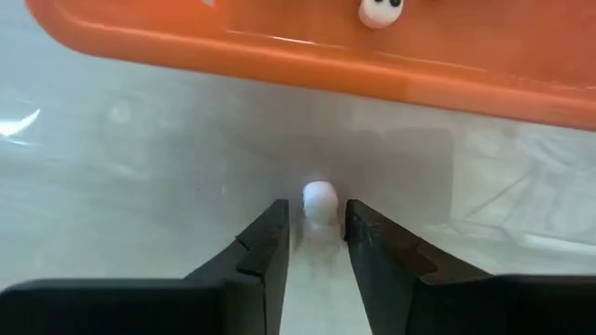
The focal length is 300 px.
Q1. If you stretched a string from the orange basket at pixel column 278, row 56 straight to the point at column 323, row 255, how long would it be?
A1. roughly 3.4 inches

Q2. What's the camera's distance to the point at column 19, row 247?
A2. roughly 4.4 inches

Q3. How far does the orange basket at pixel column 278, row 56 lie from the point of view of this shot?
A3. roughly 1.8 inches

